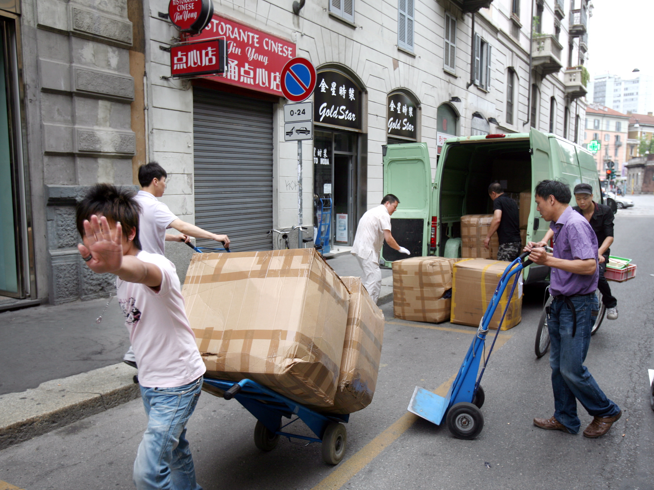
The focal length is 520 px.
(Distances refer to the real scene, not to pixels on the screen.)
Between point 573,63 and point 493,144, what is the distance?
31.7m

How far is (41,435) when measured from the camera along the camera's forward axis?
3.76 meters

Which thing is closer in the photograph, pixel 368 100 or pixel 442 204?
pixel 442 204

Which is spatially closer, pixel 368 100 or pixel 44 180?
pixel 44 180

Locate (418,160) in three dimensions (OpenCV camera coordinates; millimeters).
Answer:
(1371, -1269, 7724)

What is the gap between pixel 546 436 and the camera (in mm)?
3579

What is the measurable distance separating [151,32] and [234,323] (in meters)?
6.34

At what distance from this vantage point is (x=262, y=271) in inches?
108

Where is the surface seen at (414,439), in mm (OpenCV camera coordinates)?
(601, 1337, 3545)

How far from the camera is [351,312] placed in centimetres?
307

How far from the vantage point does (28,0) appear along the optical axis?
633 centimetres

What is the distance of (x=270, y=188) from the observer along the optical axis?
10.2m

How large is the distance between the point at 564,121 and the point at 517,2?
11943 mm

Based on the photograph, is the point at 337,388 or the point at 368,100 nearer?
the point at 337,388

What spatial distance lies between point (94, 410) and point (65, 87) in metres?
4.36

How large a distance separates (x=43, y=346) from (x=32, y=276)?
5.97 ft

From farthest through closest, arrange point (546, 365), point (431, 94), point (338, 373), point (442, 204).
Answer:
point (431, 94), point (442, 204), point (546, 365), point (338, 373)

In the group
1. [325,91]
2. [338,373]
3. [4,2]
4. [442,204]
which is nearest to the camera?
[338,373]

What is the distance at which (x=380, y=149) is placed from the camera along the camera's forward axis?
13211 mm

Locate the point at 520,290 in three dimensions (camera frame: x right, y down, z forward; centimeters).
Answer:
(238, 56, 631)

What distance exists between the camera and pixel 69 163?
6.80 meters

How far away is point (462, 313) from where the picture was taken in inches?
256

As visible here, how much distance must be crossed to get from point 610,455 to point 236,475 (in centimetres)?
238
